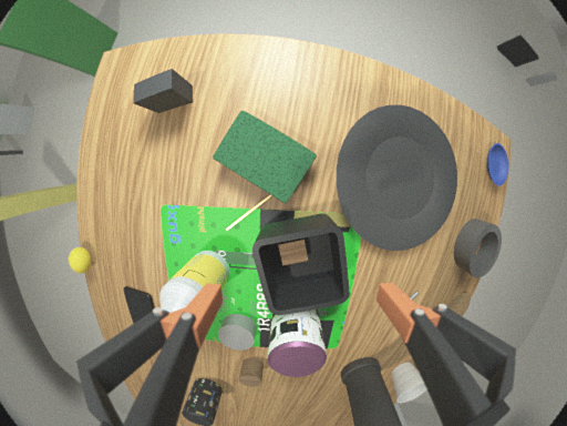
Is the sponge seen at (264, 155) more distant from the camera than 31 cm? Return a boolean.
false
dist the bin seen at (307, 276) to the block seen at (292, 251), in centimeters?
My estimate is 5.7 cm.
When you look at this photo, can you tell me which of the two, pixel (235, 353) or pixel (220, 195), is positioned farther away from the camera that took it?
The farther one is pixel (235, 353).
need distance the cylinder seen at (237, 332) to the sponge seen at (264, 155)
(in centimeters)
Best guess: 27.1 cm.
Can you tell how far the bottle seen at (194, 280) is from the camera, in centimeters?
22.1 cm.
